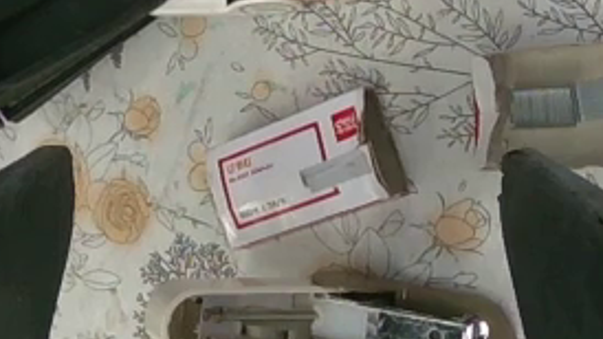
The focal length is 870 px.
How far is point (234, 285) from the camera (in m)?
0.269
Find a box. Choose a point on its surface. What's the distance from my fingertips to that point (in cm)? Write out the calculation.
Where the fingertips would meet: at (285, 170), depth ≈ 14.9 cm
Box: at (318, 163), depth ≈ 29.4 cm
Forward = object depth - fingertip depth = 29.4 - 14.9 = 14.5 cm
Right of the fingertips ≈ 1.0 cm
Down from the fingertips ≈ 1.6 cm
Distance = sqrt(forward^2 + right^2 + down^2) = sqrt(14.5^2 + 1.0^2 + 1.6^2) = 14.6 cm
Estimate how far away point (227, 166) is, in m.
0.312
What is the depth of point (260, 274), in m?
0.320
